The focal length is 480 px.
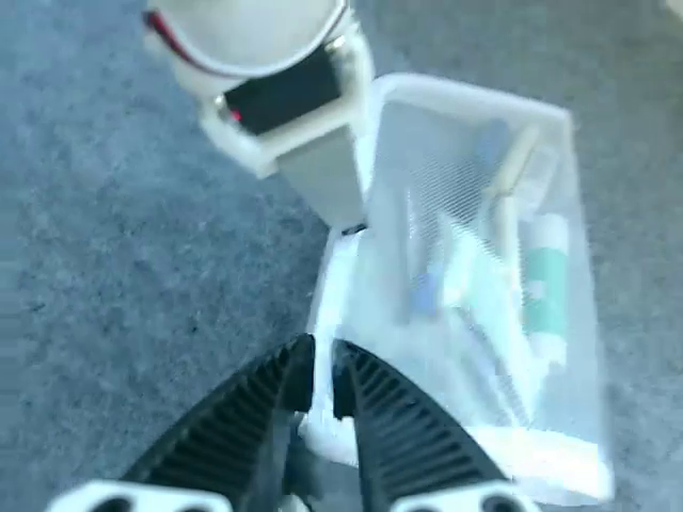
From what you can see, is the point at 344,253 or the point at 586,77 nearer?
the point at 344,253

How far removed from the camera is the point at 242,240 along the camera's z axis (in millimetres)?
234

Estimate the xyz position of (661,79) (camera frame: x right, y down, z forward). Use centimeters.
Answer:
(23.1, -13.3, 36.1)

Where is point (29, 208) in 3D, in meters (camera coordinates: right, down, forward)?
(-0.144, -0.021, 0.214)

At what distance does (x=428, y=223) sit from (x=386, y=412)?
0.152 m

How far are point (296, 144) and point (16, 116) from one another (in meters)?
0.191

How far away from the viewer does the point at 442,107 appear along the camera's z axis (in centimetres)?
27.0

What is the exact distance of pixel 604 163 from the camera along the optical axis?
0.315m

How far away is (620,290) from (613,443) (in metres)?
0.087

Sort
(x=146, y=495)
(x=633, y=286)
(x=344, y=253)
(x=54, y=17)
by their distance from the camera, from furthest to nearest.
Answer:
(x=633, y=286), (x=54, y=17), (x=344, y=253), (x=146, y=495)

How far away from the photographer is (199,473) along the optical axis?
0.081 m

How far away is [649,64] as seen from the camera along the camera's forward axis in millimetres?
364

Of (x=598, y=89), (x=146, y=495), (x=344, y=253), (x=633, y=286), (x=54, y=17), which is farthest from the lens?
(x=598, y=89)

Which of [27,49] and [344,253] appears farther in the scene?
[27,49]

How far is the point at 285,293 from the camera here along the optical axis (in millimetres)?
230

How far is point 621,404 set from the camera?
0.254 meters

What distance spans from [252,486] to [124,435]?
0.451 ft

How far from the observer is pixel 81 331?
0.202m

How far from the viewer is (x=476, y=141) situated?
27.0 cm

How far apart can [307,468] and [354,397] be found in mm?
114

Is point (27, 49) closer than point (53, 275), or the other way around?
point (53, 275)

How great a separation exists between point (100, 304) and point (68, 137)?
0.086 m

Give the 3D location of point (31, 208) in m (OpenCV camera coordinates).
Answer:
(-0.144, -0.021, 0.215)
